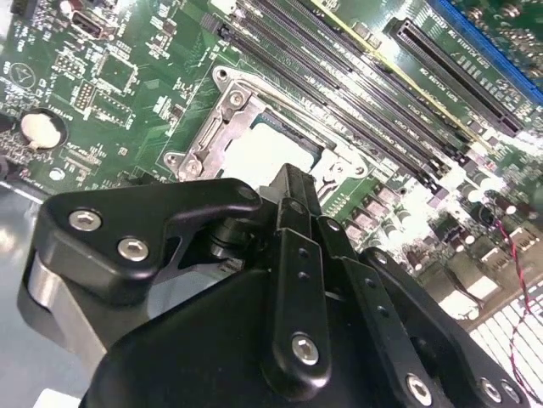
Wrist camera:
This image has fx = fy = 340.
I'd like the distance from the camera to the surface at (102, 303). Give it in metres.
Answer: 0.068 m
Estimate the camera's range to the surface at (266, 263). Give it in metres.
Answer: 0.095 m
How far is the surface at (128, 150) from me, looking through this camera in metres?
Answer: 0.195 m
Say whether the surface at (490, 358) sits closer to the lens than the surface at (482, 62) does.
Answer: yes
